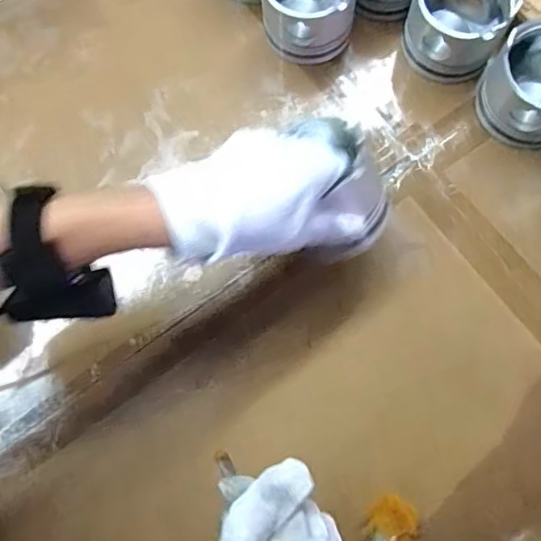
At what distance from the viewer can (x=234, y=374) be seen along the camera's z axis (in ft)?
1.655

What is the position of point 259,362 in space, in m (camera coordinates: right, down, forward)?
(-0.010, 0.082, 0.505)

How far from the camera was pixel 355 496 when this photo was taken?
47.4 cm

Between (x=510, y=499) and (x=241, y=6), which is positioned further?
(x=241, y=6)

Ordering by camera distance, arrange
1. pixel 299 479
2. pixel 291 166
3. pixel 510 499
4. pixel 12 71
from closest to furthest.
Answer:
pixel 299 479
pixel 291 166
pixel 510 499
pixel 12 71

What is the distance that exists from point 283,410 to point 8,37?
0.488 metres

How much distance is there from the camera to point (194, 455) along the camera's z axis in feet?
1.613

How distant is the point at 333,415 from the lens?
1.612 ft

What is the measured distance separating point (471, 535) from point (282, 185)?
339 mm

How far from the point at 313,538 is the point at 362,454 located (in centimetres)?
17.7

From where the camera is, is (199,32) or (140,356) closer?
(140,356)

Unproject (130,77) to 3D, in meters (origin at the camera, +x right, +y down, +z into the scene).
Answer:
(-0.149, -0.206, 0.573)

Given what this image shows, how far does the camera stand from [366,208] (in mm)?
413

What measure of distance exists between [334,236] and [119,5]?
0.389m

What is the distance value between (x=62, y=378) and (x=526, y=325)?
1.370 ft

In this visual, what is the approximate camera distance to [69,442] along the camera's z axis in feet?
1.628

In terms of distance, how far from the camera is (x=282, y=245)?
0.365m

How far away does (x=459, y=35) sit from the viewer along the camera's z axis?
1.570ft

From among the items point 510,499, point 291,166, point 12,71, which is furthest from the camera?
point 12,71

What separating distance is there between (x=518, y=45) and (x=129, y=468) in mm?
521

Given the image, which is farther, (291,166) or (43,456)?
(43,456)

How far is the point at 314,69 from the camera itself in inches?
22.51

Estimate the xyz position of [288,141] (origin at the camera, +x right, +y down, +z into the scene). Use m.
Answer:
(0.013, -0.092, 0.388)
